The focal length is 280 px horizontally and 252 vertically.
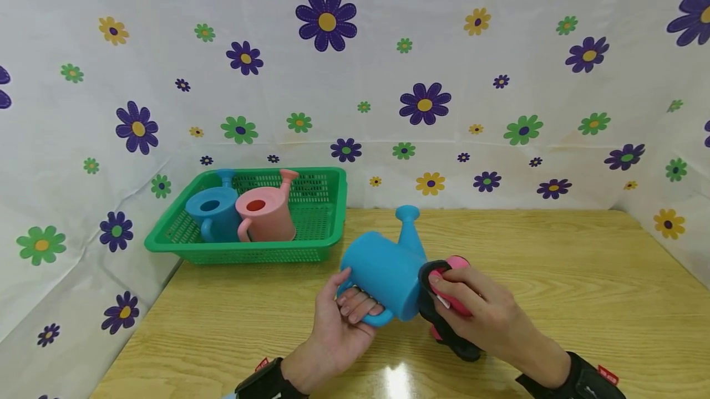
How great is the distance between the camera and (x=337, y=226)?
1.676 feet

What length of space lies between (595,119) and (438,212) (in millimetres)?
366

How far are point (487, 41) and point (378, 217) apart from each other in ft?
1.429

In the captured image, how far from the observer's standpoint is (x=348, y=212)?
2.316ft

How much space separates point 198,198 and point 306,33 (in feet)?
1.296

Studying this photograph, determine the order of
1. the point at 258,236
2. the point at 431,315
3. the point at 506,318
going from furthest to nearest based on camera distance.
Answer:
the point at 258,236
the point at 431,315
the point at 506,318

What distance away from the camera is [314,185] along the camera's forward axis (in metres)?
0.691

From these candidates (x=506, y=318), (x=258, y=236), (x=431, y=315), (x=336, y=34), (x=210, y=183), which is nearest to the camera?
(x=506, y=318)

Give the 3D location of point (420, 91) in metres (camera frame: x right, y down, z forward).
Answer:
(0.102, -0.230, 0.542)

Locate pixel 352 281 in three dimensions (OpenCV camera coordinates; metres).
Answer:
(-0.021, 0.137, 0.422)

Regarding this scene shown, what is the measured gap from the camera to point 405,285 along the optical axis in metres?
0.382

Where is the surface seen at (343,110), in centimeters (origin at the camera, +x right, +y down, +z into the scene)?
(-4.7, -20.0, 57.6)

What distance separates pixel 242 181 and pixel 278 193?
0.570 feet

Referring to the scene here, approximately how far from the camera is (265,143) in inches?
24.75

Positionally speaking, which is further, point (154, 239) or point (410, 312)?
point (154, 239)

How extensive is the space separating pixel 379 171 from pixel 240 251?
35.7 centimetres

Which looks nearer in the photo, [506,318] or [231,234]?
[506,318]

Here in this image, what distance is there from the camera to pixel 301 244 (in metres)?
0.494

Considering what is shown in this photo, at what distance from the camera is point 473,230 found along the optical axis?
640mm

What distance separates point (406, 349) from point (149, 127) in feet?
2.046

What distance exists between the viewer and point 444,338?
1.219 ft

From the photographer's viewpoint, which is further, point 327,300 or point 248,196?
point 248,196

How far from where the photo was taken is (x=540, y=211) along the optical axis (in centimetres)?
68.8
